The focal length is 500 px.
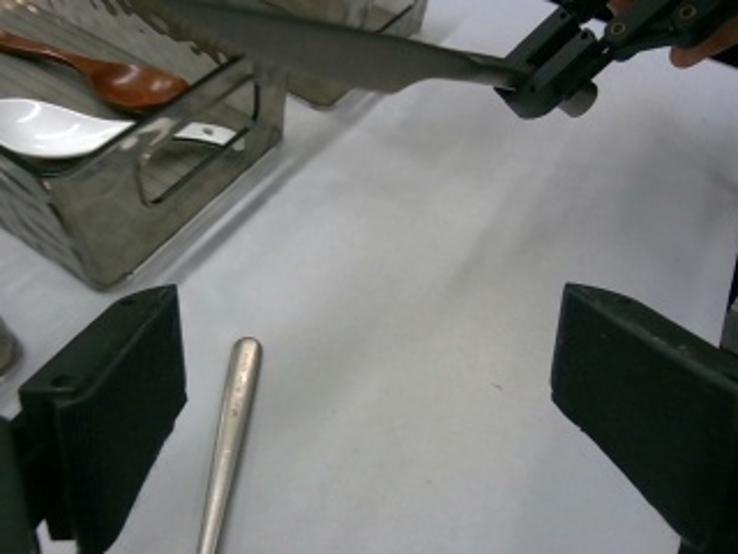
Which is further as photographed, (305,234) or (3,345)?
(305,234)

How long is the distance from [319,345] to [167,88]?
183 mm

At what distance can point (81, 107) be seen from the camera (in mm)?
292

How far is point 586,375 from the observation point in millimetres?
91

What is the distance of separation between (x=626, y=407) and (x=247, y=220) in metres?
0.219

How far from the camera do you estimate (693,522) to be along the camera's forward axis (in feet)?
0.238

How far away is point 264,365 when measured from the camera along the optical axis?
22.2 centimetres

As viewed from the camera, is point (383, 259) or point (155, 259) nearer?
point (155, 259)

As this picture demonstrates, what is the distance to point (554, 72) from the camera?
21.7cm

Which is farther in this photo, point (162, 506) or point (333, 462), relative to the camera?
point (333, 462)

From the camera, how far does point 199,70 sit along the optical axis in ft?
1.014

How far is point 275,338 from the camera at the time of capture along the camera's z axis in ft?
0.756

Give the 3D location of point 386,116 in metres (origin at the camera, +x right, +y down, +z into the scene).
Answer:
(0.011, -0.108, 0.339)

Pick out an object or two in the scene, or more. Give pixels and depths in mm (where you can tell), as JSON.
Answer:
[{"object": "metal knife", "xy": [337, 54]}, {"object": "steel utensil handle", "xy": [229, 439], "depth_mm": 197}]

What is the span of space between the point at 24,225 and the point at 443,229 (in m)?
0.213

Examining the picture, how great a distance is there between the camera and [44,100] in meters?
0.290

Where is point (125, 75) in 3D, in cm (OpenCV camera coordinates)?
(-14.7, -12.2, 28.9)

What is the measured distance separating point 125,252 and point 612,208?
0.285 m
